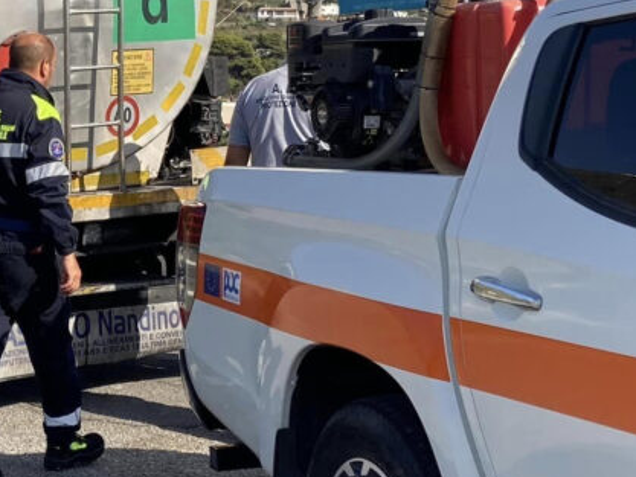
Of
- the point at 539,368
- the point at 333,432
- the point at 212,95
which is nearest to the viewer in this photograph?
the point at 539,368

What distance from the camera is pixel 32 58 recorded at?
19.3 feet

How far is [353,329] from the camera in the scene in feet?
11.9

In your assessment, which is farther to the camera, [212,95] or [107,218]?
[212,95]

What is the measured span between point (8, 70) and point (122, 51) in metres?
1.63

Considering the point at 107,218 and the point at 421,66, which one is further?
the point at 107,218

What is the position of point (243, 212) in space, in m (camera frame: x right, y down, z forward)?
(-0.24, -0.08, 4.26)

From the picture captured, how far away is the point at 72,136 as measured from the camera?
7431mm

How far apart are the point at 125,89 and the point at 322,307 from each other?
4.10m

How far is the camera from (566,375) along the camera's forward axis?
2.94 metres

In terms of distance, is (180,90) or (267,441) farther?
(180,90)

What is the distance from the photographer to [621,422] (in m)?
2.80

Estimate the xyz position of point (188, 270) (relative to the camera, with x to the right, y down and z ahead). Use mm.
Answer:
(-465, 115, 4749)

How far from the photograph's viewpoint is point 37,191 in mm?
5693

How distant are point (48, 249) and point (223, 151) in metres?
2.41

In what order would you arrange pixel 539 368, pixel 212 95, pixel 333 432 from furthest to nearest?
pixel 212 95 → pixel 333 432 → pixel 539 368

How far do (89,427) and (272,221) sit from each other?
320 cm

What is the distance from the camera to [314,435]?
4086 mm

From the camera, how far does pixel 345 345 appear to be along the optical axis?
364 cm

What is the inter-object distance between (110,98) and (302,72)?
9.68 feet

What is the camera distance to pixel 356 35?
14.7 ft

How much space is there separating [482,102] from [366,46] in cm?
75

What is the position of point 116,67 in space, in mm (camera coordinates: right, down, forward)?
(-1133, -963, 7399)
